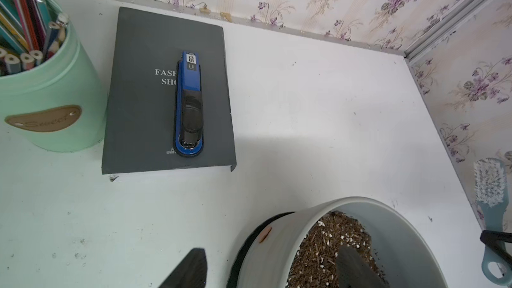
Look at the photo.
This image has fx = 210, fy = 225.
Compared with the jaws, the blue stapler is off to the left.
With respect to the gripper tips, the lateral displacement of the black book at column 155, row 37 is 19.8 cm to the left.
Depth-wise, along the approach, the blue stapler lies in front of the fingers by 20.8 cm.
The black book lies ahead of the gripper tips, along the gripper axis, by 32.8 cm.
